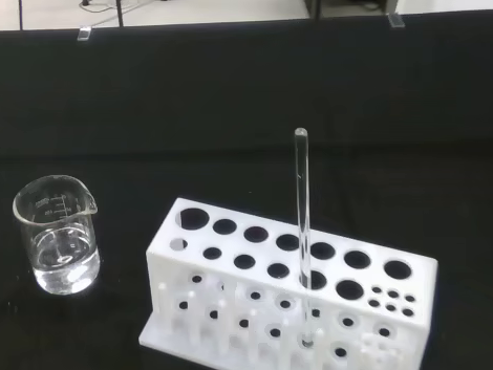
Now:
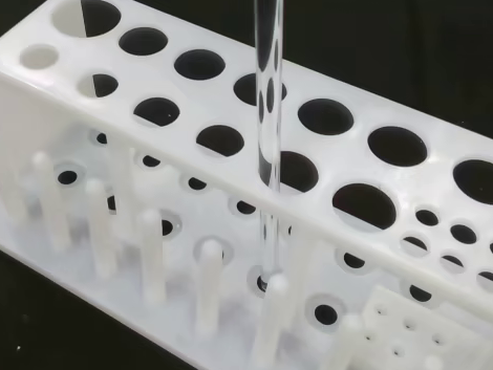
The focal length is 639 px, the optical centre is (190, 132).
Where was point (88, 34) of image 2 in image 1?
[193, 227]
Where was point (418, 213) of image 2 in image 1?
[372, 288]
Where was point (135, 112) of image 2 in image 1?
[234, 264]
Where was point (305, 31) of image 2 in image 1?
[286, 197]
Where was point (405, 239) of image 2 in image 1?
[369, 301]
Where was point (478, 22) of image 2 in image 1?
[383, 175]
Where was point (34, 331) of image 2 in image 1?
out of view
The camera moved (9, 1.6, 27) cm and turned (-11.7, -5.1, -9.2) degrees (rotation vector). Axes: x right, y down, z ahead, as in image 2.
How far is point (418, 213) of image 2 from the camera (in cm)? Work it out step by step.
Match in image 1: (372, 288)
Lens distortion: small
With the camera's turn undone = (372, 288) rotated by (11.7, 5.1, 9.2) degrees = (411, 189)
Shift in y = 189 - 213 = -24 px
Pixels from centre = 189 - 132 = 57 px
Depth = (focal length * move down - pixels from centre * move ahead) / shift = (639 * 1.6 - 57 * 27) / (-24) = (1022.4 - 1539) / (-24) = -516.6 / (-24) = 21.5 cm
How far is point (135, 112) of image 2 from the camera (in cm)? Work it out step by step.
Match in image 1: (234, 264)
Lens distortion: small
With the camera's turn undone = (234, 264) rotated by (11.7, 5.1, 9.2) degrees = (279, 142)
Shift in x = 279 - 135 = 144 px
Pixels from centre = 279 - 190 = 89 px
Depth = (focal length * move right - pixels from centre * move ahead) / shift = (639 * 9 - 89 * 27) / 144 = (5751 - 2403) / 144 = 3348 / 144 = 23.2 cm
